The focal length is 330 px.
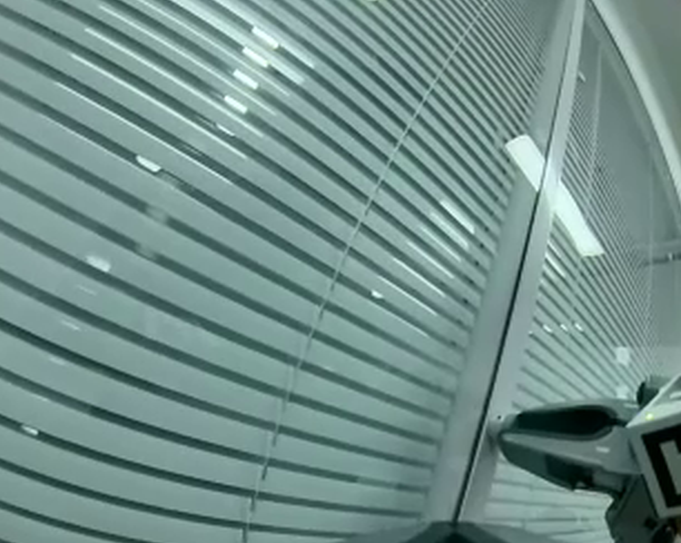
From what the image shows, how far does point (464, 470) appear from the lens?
233 millimetres

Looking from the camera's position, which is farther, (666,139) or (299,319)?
(666,139)

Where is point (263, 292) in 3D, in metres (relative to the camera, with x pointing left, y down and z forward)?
(0.049, 0.013, 0.226)

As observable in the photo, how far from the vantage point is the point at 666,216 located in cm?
87.0

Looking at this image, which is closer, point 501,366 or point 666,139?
point 501,366

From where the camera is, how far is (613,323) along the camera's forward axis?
0.47 m

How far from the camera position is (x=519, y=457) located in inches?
7.67

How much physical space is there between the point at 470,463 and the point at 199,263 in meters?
0.25

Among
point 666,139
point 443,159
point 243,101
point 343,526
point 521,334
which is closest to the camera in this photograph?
point 343,526

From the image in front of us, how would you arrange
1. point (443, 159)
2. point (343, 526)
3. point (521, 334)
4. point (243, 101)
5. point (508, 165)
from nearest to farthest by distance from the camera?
point (343, 526), point (243, 101), point (521, 334), point (443, 159), point (508, 165)

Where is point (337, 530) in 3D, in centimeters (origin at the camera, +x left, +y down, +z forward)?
(1.5, 18.2, 20.1)

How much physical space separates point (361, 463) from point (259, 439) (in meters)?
0.08

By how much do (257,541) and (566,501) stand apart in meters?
0.43

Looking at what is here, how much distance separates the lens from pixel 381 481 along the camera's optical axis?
228 millimetres

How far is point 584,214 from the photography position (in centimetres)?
47.4

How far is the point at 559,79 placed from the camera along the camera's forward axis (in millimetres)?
468

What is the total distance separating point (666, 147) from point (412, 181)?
54.24 inches

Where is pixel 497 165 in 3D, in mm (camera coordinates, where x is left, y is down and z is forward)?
(-175, -133, 374)

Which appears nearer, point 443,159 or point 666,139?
point 443,159

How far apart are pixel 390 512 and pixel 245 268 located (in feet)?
0.69

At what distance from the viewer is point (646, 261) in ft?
2.11

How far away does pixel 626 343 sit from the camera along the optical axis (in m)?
0.50

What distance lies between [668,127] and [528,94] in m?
1.36
